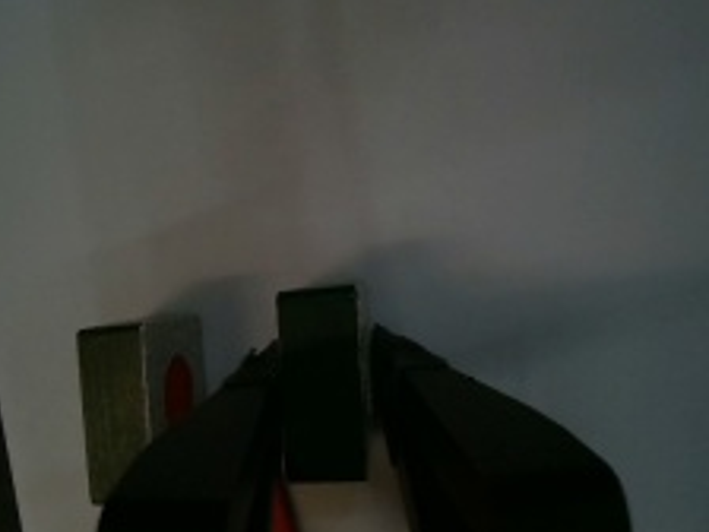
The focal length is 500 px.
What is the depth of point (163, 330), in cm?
14.2
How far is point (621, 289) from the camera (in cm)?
13.8
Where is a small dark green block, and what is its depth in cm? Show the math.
Position in the image: (321, 334)
Edges: (284, 386), (366, 382)
Size in the image = √((366 - 284)² + (386 - 382)²) = 82 px
True size ≈ 2.0 cm
Depth = focal length · true size / size in the image = 500 · 2.0 / 82 = 12.2 cm
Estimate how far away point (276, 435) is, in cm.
12.3
